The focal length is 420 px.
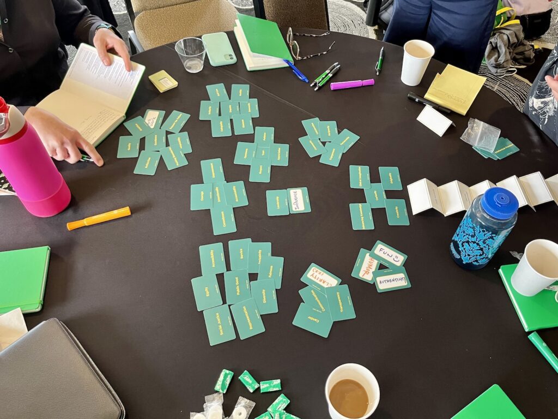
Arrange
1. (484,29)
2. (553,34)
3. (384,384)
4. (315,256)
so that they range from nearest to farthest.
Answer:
(384,384), (315,256), (484,29), (553,34)

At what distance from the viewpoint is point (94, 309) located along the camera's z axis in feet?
3.06

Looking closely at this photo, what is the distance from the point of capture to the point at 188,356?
87cm

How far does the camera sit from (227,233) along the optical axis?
3.43ft

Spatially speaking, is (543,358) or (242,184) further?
(242,184)

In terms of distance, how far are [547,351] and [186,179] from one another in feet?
3.05

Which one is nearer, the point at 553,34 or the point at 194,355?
the point at 194,355

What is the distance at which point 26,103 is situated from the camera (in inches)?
62.7

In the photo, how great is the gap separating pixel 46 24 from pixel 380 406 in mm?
1643

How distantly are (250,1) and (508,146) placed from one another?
8.38 feet

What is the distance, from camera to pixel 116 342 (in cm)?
89

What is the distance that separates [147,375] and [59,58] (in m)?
1.40

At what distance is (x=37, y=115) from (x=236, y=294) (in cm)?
76

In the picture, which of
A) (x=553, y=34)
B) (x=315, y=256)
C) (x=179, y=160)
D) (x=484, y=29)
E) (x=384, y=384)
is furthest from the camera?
(x=553, y=34)

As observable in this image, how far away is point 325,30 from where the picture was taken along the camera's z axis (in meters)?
1.58

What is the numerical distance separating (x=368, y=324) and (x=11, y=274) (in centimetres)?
81

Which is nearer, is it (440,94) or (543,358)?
(543,358)

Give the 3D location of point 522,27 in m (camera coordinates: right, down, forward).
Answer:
(1.59, -1.19, 2.77)

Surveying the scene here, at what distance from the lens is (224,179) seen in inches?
45.4

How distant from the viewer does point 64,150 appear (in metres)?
1.15

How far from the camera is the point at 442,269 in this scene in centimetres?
100

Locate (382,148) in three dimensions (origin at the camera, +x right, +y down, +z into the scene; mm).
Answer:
(299, -176, 1229)

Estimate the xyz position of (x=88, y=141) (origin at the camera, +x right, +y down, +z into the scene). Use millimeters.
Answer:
(-543, -195, 1208)
